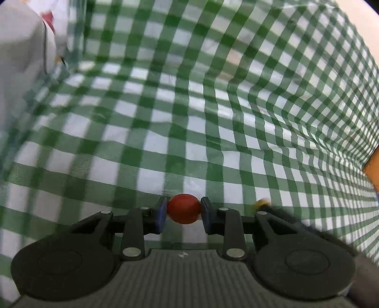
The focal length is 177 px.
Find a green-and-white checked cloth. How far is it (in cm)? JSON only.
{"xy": [189, 107], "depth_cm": 31.4}
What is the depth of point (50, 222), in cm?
14.1
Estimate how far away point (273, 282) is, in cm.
4.0
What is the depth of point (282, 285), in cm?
3.8
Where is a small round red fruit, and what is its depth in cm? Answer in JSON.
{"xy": [183, 208], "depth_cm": 13.5}
